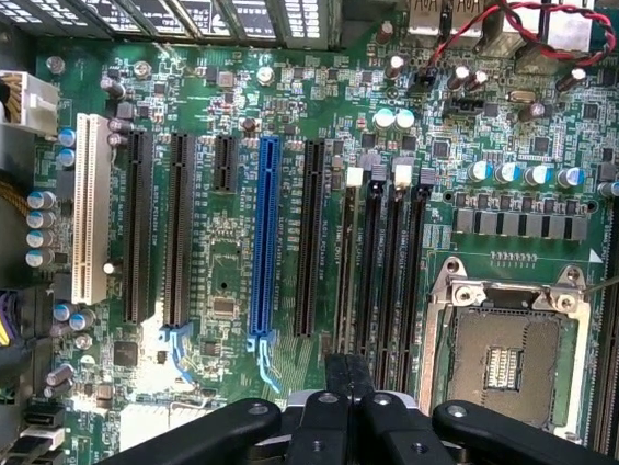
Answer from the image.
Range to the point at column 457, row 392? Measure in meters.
0.20
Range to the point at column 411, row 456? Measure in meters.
0.08
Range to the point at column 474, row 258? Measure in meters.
0.20
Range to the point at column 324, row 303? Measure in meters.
0.21
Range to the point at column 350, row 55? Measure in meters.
0.20
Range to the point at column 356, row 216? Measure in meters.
0.20
